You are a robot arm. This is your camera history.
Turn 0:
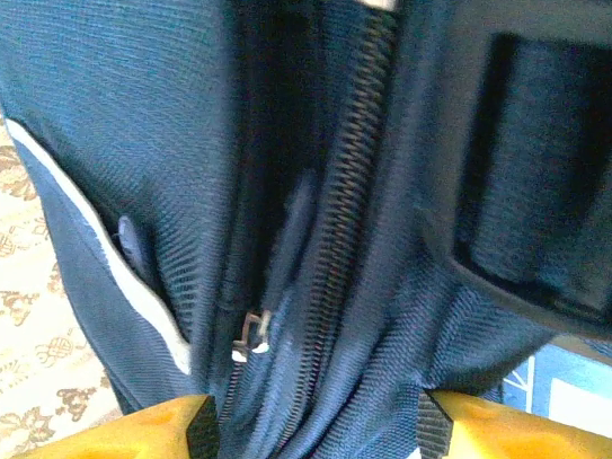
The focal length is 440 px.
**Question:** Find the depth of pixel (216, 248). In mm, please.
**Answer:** Roughly 86 millimeters.

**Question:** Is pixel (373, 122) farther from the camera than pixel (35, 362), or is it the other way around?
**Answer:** Pixel (35, 362) is farther.

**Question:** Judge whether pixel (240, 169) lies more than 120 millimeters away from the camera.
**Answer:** No

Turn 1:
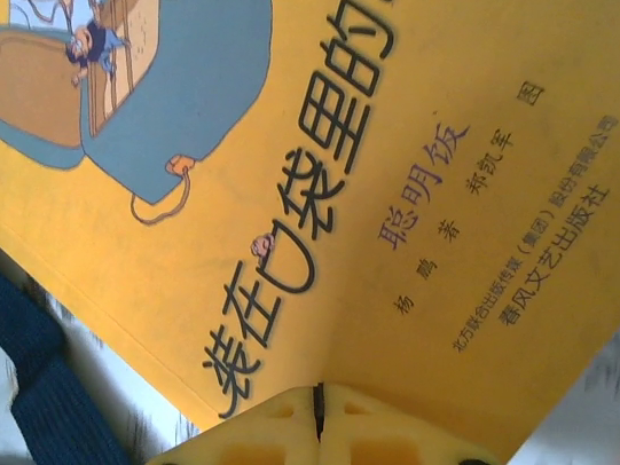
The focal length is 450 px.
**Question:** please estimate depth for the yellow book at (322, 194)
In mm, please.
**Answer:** The camera is 95 millimeters from the yellow book at (322, 194).

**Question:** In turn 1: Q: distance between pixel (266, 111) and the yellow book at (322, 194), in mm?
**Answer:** Just about 22 millimeters.

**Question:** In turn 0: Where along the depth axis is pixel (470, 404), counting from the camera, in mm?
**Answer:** It's about 79 millimeters away.

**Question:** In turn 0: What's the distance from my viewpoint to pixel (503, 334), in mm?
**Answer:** The depth is 76 millimeters.

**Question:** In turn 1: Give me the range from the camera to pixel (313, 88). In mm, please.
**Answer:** 94 millimeters, roughly.

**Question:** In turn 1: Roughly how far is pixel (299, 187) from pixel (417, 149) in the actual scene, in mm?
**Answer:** Roughly 26 millimeters in a straight line.

